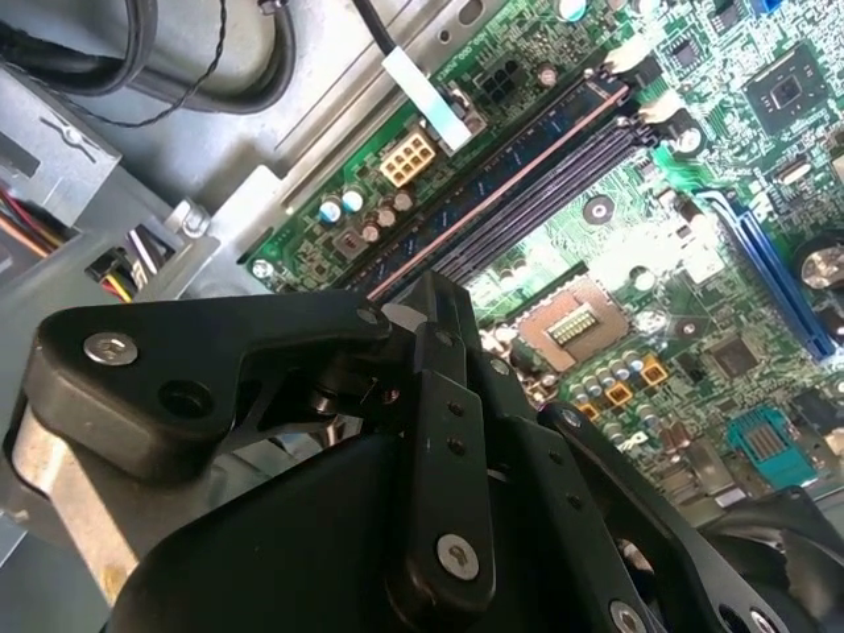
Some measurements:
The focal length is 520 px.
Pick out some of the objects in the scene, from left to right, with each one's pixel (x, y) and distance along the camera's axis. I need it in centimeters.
- thick black cable: [44, 61], 16.4 cm
- thick black cable: [108, 75], 16.8 cm
- black RAM module: [517, 165], 16.3 cm
- green circuit board: [764, 92], 18.0 cm

